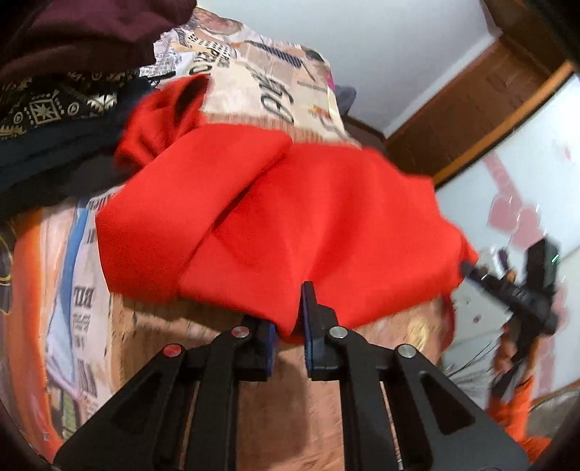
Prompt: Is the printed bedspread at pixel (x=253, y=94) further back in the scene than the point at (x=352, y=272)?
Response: yes

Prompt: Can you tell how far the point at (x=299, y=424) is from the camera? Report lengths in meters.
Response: Approximately 0.107 m.

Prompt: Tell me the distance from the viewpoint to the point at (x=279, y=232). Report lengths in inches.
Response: It's 4.9 in away.

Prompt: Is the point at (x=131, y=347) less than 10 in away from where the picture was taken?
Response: yes

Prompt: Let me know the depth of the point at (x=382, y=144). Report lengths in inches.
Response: I'd say 81.6 in.

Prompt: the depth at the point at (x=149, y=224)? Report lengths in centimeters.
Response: 8.2 cm from the camera.

